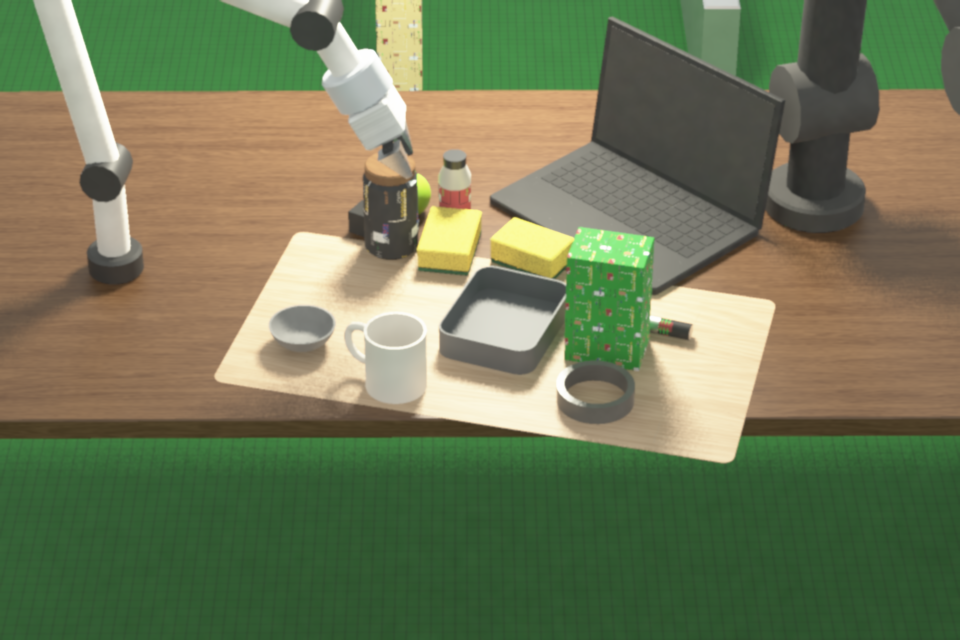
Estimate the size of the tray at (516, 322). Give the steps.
Real size ≈ 13.8 cm
Edges: (450, 307), (557, 332)
Size in the image = √((557 − 450)² + (332 − 307)²) = 110 px
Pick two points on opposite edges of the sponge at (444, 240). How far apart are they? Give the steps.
Real size ≈ 7.2 cm
Edges: (421, 238), (477, 243)
Size in the image = √((477 − 421)² + (243 − 238)²) = 56 px
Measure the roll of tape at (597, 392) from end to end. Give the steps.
Real size ≈ 9.1 cm
Edges: (557, 392), (634, 392)
Size in the image = 634 − 557 = 77 px
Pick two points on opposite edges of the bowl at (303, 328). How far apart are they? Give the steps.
Real size ≈ 8.0 cm
Edges: (269, 328), (334, 328)
Size in the image = 334 − 269 = 65 px
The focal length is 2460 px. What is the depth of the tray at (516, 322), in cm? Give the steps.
Distance = focal length × real size / size in the image = 2460 × 13.8 / 110 = 308.6 cm
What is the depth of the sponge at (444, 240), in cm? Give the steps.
Distance = focal length × real size / size in the image = 2460 × 7.2 / 56 = 316.3 cm
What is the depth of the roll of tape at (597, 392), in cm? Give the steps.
Distance = focal length × real size / size in the image = 2460 × 9.1 / 77 = 290.7 cm
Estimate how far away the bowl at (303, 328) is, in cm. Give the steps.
Distance = focal length × real size / size in the image = 2460 × 8.0 / 65 = 302.8 cm
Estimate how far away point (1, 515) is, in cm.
370.4
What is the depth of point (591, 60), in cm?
481.4
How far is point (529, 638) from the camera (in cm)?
348.9
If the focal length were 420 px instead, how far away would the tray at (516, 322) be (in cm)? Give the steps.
Distance = focal length × real size / size in the image = 420 × 13.8 / 110 = 52.7 cm
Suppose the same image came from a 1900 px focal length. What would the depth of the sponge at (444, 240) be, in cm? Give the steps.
Distance = focal length × real size / size in the image = 1900 × 7.2 / 56 = 244.3 cm
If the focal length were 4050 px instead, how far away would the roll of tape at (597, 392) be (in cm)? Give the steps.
Distance = focal length × real size / size in the image = 4050 × 9.1 / 77 = 478.6 cm
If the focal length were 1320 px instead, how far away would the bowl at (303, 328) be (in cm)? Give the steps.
Distance = focal length × real size / size in the image = 1320 × 8.0 / 65 = 162.5 cm
